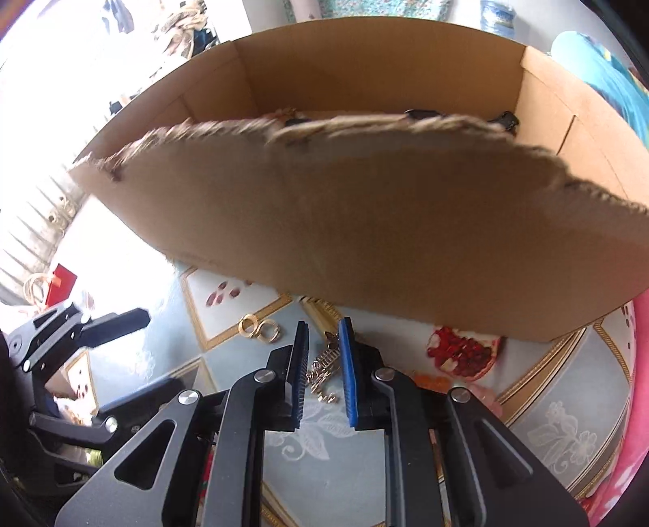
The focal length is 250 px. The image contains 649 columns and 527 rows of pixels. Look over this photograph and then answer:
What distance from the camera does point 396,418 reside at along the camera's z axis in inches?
2.30

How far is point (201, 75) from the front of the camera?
141 millimetres

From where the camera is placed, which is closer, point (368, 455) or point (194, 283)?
point (368, 455)

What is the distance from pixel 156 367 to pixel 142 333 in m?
0.033

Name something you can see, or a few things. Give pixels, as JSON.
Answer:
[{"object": "torn brown cardboard box", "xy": [406, 211]}]

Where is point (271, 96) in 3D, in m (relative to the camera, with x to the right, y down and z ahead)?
(-0.056, -0.194, 0.229)

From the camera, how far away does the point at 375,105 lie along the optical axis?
0.692 feet

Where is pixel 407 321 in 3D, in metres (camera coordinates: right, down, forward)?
(0.045, 0.028, 0.124)

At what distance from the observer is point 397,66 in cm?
16.6

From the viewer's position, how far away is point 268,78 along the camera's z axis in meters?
0.209

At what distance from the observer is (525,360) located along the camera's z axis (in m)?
0.099

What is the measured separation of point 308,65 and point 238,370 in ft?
0.887

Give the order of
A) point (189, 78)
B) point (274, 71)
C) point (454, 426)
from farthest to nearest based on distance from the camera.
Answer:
point (274, 71)
point (189, 78)
point (454, 426)

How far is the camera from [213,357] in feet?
0.439

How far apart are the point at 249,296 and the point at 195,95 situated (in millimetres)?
167

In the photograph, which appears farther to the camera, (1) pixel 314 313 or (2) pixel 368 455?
(1) pixel 314 313

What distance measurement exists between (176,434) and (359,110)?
0.284m

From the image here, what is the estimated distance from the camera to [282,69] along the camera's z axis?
0.197 metres
